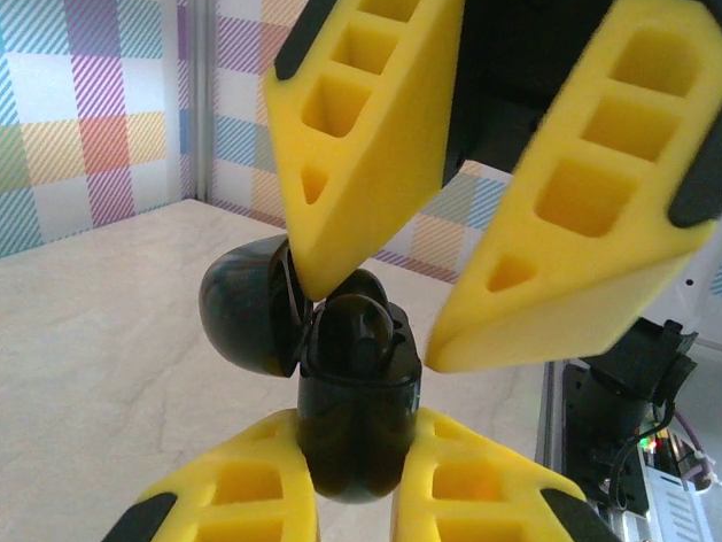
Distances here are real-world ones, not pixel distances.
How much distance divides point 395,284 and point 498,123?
59.4 centimetres

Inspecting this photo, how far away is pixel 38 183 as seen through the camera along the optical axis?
25.28 inches

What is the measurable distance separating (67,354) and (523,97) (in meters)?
0.503

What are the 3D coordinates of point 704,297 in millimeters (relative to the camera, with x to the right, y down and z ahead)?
(283, 22, 374)

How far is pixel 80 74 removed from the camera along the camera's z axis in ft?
2.155

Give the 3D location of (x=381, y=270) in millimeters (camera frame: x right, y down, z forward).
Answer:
(34, -1, 750)

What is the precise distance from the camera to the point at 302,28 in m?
0.083

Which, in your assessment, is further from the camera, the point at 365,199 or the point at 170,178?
the point at 170,178

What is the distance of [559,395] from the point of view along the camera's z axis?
523 mm

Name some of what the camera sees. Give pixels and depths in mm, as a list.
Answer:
- black charging case (359, 384): 72 mm

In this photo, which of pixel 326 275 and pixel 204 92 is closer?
pixel 326 275

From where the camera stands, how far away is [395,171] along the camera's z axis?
0.086 m

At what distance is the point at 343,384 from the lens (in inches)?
2.85

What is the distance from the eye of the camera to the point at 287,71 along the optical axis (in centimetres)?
8.1

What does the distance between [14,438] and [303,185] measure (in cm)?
42.6

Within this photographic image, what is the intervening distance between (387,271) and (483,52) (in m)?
0.644

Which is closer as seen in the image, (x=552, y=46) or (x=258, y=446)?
(x=258, y=446)

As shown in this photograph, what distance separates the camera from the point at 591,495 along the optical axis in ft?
1.301
